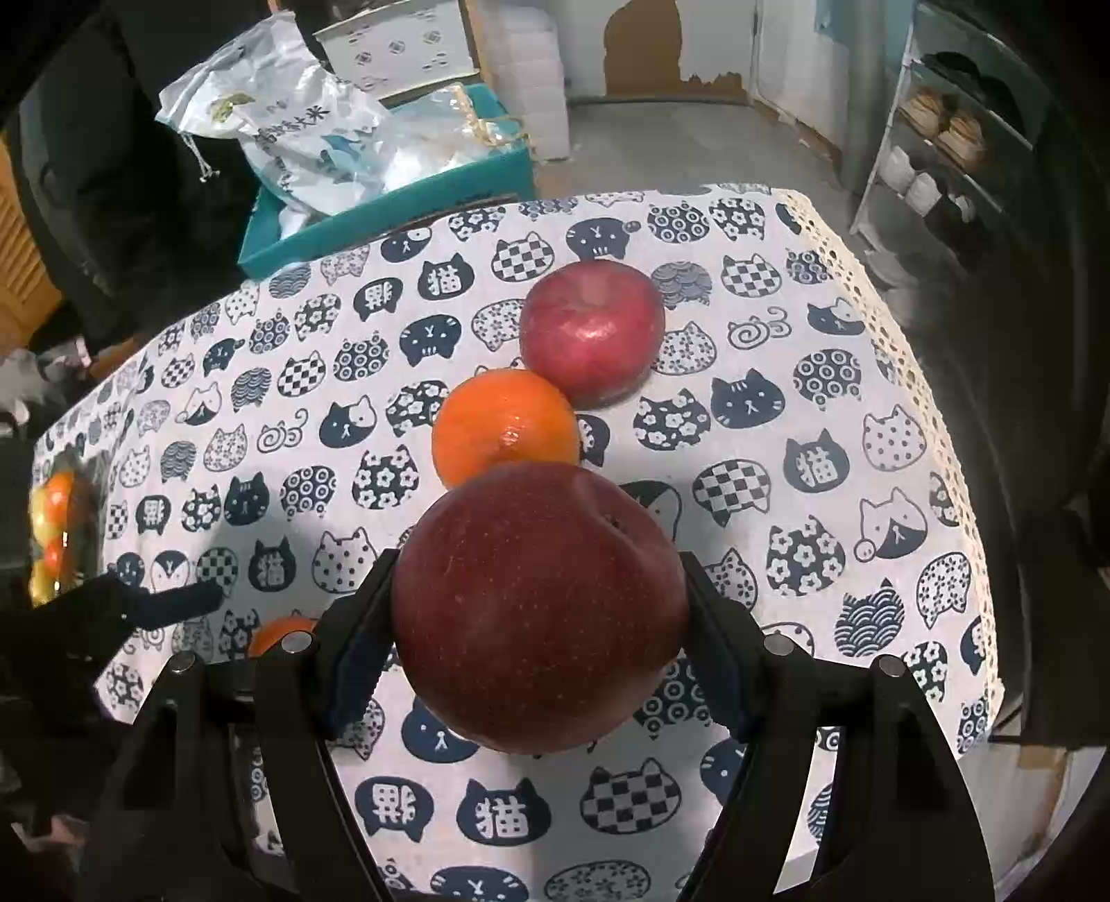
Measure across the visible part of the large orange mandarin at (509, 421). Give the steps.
True size: about 6.2 cm
Endpoints: (432, 436), (572, 409)
Size in pixels = sqrt((572 - 432)^2 + (436 - 409)^2) = 143 px
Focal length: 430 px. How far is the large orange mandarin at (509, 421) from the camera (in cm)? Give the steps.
Depth = focal length * true size / size in pixels = 430 * 6.2 / 143 = 18.6 cm
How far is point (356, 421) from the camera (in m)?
0.243
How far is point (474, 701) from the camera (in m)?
0.072
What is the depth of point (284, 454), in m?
0.240
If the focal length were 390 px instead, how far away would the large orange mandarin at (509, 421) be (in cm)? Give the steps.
Depth = focal length * true size / size in pixels = 390 * 6.2 / 143 = 16.9 cm
